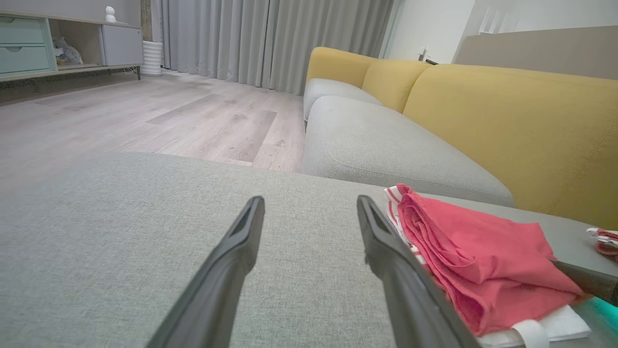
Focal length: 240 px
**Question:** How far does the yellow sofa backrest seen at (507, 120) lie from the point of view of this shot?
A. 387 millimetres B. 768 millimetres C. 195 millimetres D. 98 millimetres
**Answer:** B.

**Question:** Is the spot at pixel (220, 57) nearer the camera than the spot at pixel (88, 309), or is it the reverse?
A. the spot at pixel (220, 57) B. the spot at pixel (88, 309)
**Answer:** B.

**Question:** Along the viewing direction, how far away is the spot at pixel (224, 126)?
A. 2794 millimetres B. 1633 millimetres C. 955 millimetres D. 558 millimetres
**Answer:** B.

